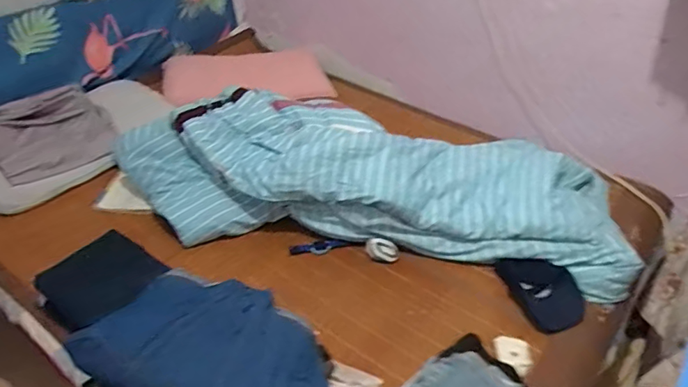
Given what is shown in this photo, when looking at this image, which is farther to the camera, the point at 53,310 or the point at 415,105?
the point at 415,105

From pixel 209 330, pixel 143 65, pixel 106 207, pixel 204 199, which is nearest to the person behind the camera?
pixel 209 330

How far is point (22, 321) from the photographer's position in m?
1.177

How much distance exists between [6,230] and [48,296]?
524 millimetres

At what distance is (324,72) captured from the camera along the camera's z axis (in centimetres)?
227.2

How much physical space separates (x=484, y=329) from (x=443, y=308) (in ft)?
0.370

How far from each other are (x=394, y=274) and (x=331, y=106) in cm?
59.0

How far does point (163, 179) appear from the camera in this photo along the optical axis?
1.448 metres

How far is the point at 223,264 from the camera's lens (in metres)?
1.349

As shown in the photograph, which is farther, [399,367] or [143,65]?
[143,65]

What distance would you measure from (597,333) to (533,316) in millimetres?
157

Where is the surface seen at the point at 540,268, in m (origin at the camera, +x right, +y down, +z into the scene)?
(0.531, 0.202, 1.319)

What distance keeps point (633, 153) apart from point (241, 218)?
1388 millimetres

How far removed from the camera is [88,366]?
2.389ft

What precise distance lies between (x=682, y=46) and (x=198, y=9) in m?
1.942

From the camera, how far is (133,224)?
1.428 meters

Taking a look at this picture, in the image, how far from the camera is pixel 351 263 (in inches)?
53.98

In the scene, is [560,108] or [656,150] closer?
[656,150]

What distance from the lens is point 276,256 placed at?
4.516ft

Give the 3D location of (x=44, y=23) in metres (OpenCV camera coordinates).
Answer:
(-1.037, -0.589, 1.689)

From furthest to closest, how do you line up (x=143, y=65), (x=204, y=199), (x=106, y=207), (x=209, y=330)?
(x=143, y=65)
(x=106, y=207)
(x=204, y=199)
(x=209, y=330)

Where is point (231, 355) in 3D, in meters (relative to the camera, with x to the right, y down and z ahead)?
(-0.167, 0.240, 0.724)

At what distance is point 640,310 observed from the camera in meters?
1.687
